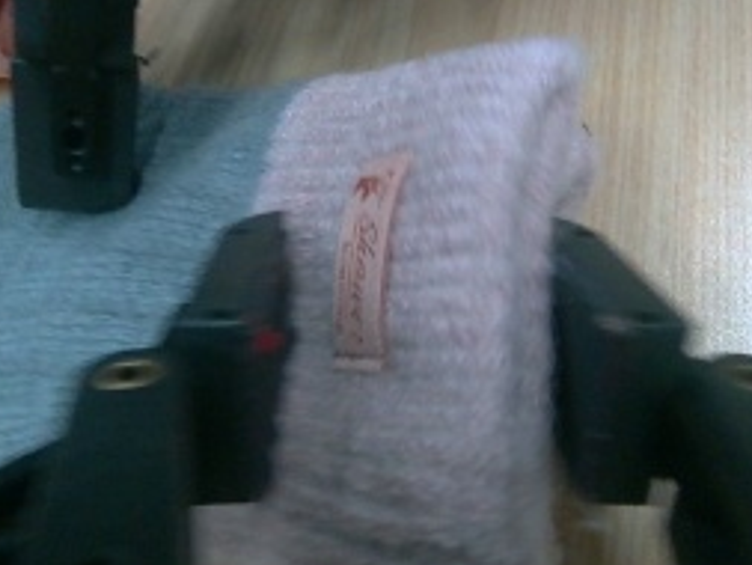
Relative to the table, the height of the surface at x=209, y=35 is 0.0 cm.
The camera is 11.2 cm above the table.
